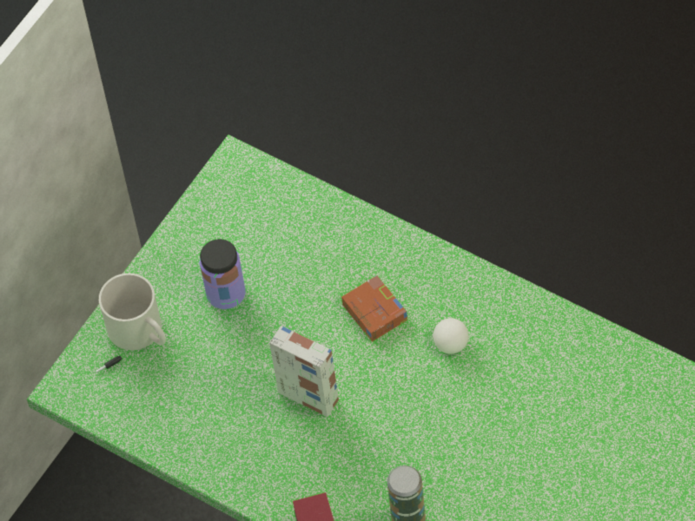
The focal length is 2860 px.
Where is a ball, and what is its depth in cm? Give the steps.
Position in the image: (451, 336)
Endpoints: (438, 323), (463, 349)
Apparent size = sqrt((463 - 438)**2 + (349 - 323)**2) = 36 px
Real size ~ 5.7 cm
Distance = focal length * real size / apparent size = 2860 * 5.7 / 36 = 452.8 cm
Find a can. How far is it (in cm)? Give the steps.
Position in the image: (406, 494)
Endpoints: (389, 495), (422, 492)
Apparent size = sqrt((422 - 389)**2 + (495 - 492)**2) = 33 px
Real size ~ 5.1 cm
Distance = focal length * real size / apparent size = 2860 * 5.1 / 33 = 442.0 cm
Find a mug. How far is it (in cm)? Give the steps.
Position in the image: (131, 312)
Endpoints: (120, 274), (139, 348)
Apparent size = sqrt((139 - 120)**2 + (348 - 274)**2) = 76 px
Real size ~ 12.3 cm
Distance = focal length * real size / apparent size = 2860 * 12.3 / 76 = 462.9 cm
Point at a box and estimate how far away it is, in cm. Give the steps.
Position in the image: (304, 371)
Endpoints: (271, 355), (336, 387)
Apparent size = sqrt((336 - 271)**2 + (387 - 355)**2) = 72 px
Real size ~ 11.8 cm
Distance = focal length * real size / apparent size = 2860 * 11.8 / 72 = 468.7 cm
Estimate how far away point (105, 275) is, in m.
5.34
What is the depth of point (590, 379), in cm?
453.5
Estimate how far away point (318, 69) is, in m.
5.95
